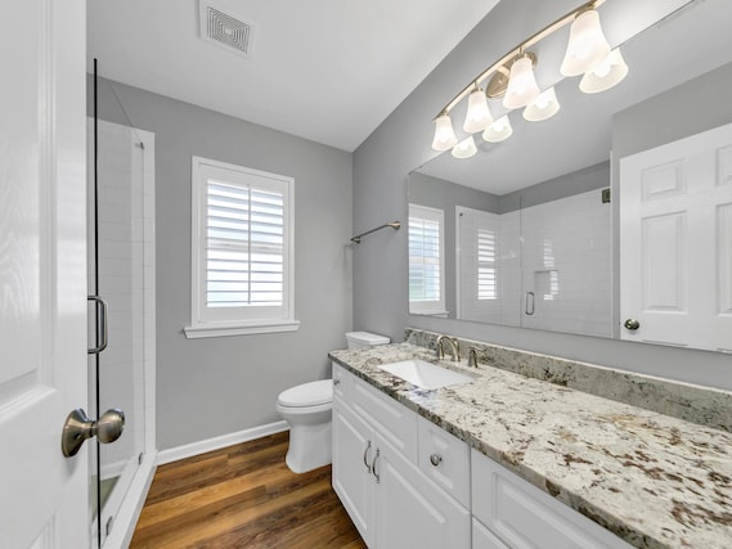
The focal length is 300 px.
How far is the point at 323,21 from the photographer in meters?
1.49

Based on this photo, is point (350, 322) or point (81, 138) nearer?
point (81, 138)

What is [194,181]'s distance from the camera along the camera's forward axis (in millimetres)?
2137

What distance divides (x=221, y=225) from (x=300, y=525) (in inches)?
74.2

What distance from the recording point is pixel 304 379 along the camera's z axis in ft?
8.19

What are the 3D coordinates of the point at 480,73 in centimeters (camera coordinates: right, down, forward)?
(57, -99, 145)

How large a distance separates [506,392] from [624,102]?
103 centimetres

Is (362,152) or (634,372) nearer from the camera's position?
(634,372)

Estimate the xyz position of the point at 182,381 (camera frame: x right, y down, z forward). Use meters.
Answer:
(-1.24, 0.72, 2.09)

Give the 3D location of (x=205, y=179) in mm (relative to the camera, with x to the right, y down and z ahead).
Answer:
(-1131, -675, 2178)

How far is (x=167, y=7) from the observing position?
1444mm

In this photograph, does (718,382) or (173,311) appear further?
(173,311)

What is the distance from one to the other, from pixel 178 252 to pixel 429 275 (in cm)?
169

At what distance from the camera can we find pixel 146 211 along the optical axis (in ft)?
6.57

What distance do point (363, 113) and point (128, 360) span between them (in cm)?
219

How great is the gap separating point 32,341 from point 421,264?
167cm

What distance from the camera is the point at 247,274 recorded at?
230 cm

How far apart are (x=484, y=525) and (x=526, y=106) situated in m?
1.48

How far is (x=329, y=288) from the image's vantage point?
8.68 ft

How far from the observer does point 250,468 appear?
193cm

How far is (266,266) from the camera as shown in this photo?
2.37 m

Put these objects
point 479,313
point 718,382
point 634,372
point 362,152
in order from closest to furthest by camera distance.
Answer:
point 718,382
point 634,372
point 479,313
point 362,152

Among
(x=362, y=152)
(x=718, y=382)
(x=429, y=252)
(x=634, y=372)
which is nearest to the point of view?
(x=718, y=382)
